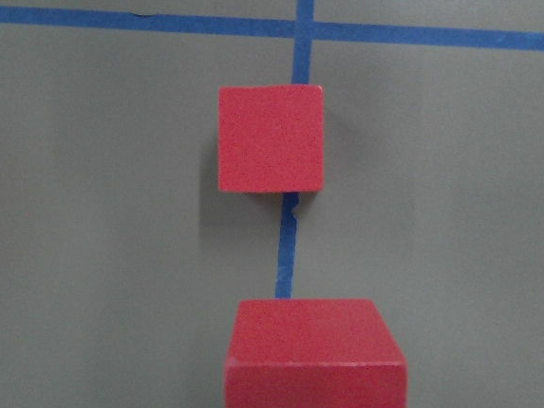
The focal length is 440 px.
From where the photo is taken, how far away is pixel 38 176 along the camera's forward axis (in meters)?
0.27

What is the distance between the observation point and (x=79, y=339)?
0.27 m

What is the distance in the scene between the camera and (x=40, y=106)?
0.27 m

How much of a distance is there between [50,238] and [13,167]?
50 millimetres

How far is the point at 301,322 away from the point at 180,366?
0.14 metres

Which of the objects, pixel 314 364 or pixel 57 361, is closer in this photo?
pixel 314 364

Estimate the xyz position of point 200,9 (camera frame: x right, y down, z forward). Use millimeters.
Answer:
(-41, -114, 253)

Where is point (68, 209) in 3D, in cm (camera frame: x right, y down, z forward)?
(-12.5, 0.3, 26.9)

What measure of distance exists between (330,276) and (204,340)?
0.281 ft

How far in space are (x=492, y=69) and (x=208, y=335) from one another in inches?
8.82

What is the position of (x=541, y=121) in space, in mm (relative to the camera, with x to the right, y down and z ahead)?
(149, -46, 241)

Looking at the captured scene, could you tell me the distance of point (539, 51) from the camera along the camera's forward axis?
23.8 centimetres

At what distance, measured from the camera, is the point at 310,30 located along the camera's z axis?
248 mm

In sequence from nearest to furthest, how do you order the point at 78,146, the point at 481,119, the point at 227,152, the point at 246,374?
the point at 246,374, the point at 227,152, the point at 481,119, the point at 78,146

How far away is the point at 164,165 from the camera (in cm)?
26.2

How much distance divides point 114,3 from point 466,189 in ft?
0.76

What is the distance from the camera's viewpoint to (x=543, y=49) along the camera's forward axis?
238 mm

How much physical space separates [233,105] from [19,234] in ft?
0.55

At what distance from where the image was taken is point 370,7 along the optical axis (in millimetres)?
244

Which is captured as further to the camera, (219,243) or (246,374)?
(219,243)

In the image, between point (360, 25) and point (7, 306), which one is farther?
point (7, 306)

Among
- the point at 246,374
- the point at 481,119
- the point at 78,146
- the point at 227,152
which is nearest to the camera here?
the point at 246,374

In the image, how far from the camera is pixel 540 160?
24.3 cm
